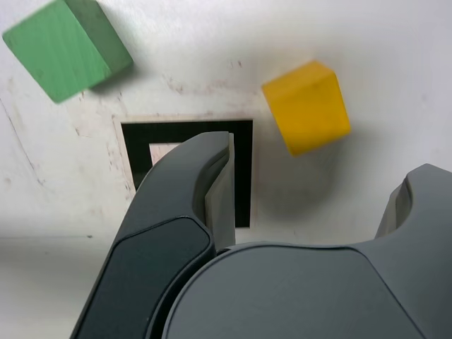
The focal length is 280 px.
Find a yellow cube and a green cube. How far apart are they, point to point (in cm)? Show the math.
Yellow cube: at (305, 102), depth ≈ 16.0 cm
Green cube: at (68, 45), depth ≈ 14.1 cm
Difference in the image plane ≈ 13.0 cm
Depth difference = 16.0 - 14.1 = 1.9 cm
Distance = √(difference in the image plane² + depth difference²) = √(13.0² + 1.9²) = 13.1 cm
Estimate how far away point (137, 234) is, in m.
0.07
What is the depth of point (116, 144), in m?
0.21
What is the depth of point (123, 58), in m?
0.17
